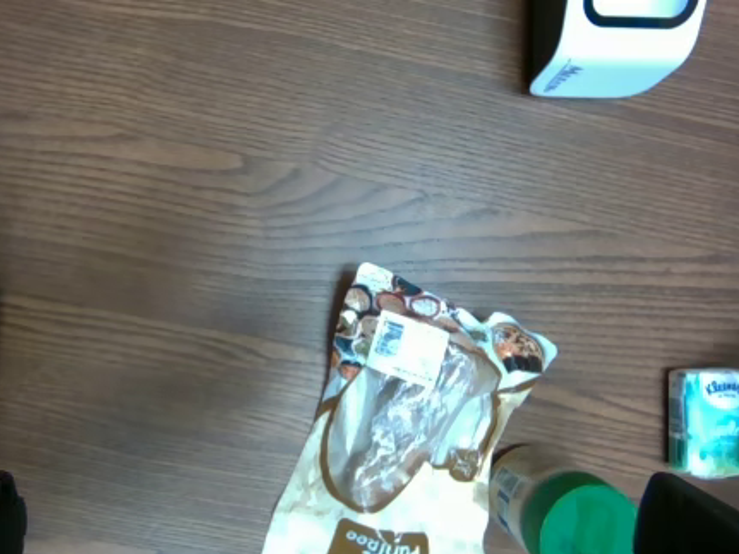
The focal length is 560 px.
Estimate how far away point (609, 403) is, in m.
0.41
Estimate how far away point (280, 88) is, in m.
0.39
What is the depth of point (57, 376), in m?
0.38
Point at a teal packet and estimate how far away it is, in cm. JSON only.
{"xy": [710, 393], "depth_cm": 39.2}
